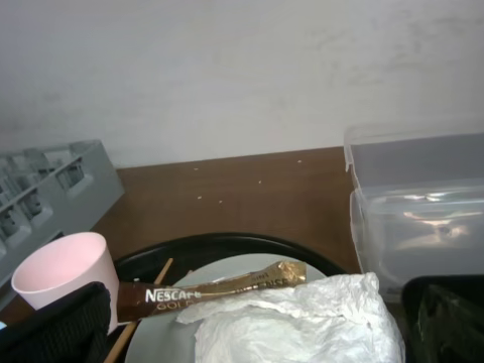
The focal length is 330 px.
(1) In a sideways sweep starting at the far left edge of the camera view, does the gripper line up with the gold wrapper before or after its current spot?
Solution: before
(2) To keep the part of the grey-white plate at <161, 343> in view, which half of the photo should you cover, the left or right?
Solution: right
